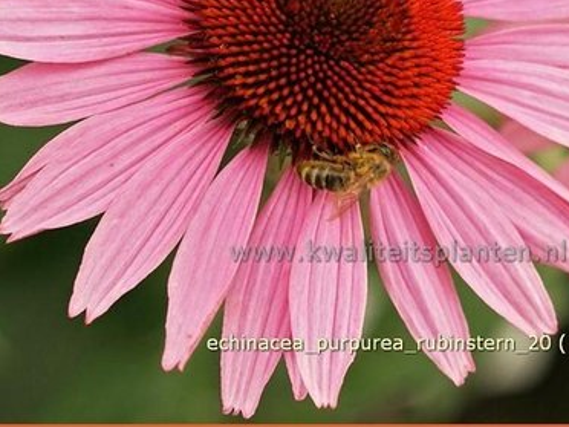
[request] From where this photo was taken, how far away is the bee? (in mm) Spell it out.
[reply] Two hundred twenty-five millimetres
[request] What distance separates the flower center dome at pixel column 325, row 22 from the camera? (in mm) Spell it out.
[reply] Two hundred thirty-one millimetres
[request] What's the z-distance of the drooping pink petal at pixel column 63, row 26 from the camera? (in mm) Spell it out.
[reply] Two hundred twenty-one millimetres
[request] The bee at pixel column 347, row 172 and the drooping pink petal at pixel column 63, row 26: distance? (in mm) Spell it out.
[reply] Forty-one millimetres
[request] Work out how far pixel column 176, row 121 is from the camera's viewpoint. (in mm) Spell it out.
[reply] Two hundred twenty-nine millimetres
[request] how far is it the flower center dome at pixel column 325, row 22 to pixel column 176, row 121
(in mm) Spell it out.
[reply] Twenty-four millimetres
